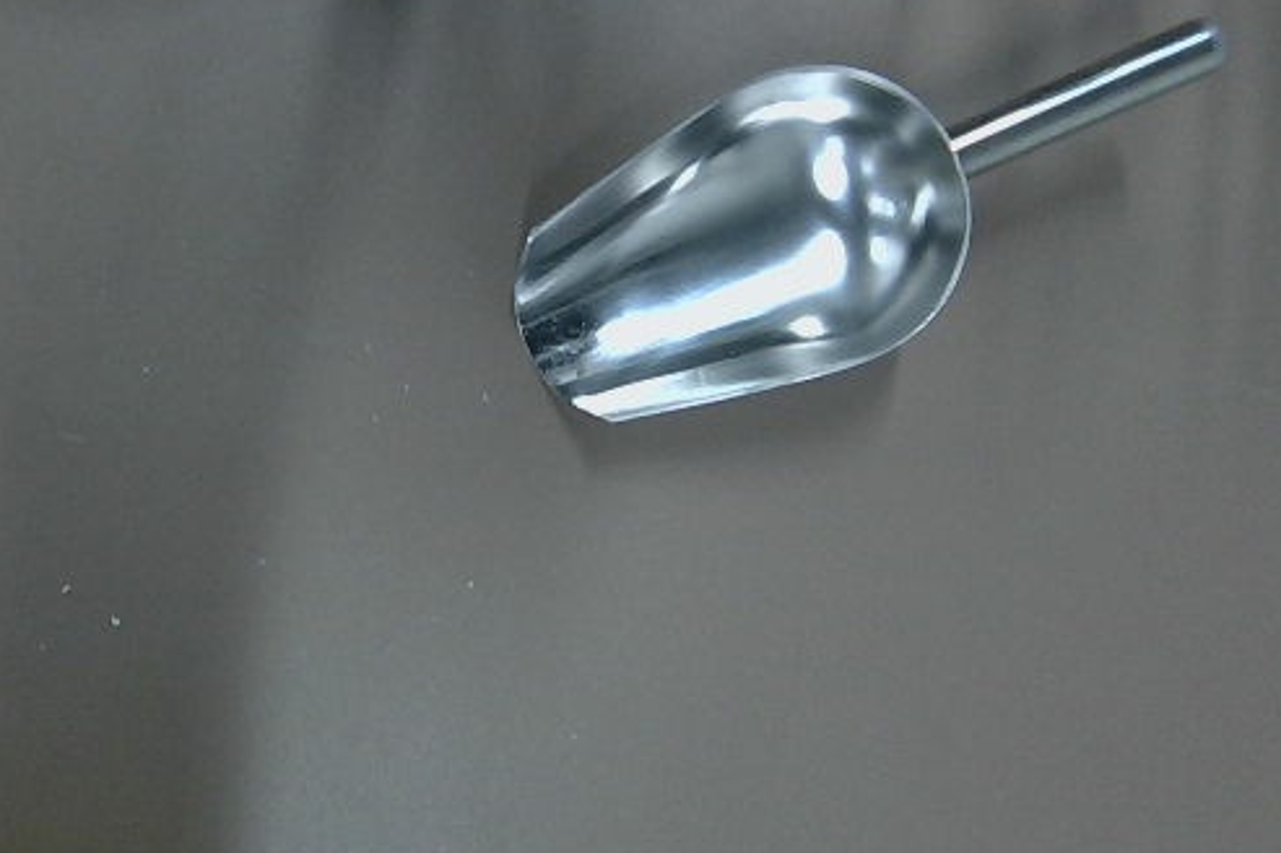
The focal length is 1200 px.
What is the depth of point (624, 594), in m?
0.412
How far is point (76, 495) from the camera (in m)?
0.401
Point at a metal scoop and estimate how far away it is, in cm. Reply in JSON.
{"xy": [780, 240], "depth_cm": 39.3}
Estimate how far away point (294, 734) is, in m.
0.400
